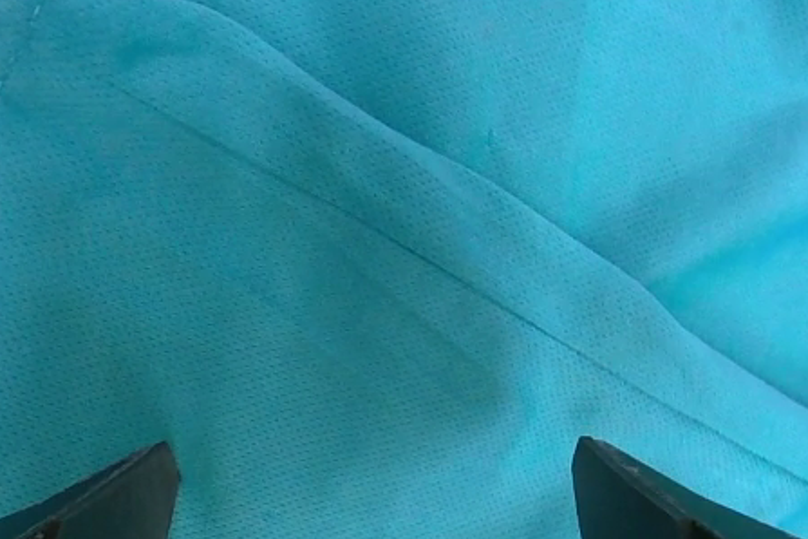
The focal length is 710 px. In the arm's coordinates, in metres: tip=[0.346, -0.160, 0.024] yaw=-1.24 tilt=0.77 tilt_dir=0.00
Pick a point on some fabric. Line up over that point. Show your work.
Fabric: at (369, 221)
Spot straight below the gripper: (349, 443)
Gap right in the image ~ 0.006 m
Gap up in the image ~ 0.051 m
Image right, in the arm's axes = (cos(yaw), sin(yaw)) = (cos(-1.24), sin(-1.24)) = (0.325, -0.946)
Image up, in the arm's axes = (-sin(yaw), cos(yaw)) = (0.946, 0.325)
Move = gap right * image right + gap up * image up = 0.006 * (0.325, -0.946) + 0.051 * (0.946, 0.325) = (0.050, 0.011) m
Target = tip + move = (0.346, -0.160) + (0.050, 0.011) = (0.396, -0.149) m
Distance to move = sqrt(0.050**2 + 0.011**2) = 0.051 m
Already lined up (within 0.02 m)? 0.051 >= 0.02, so no
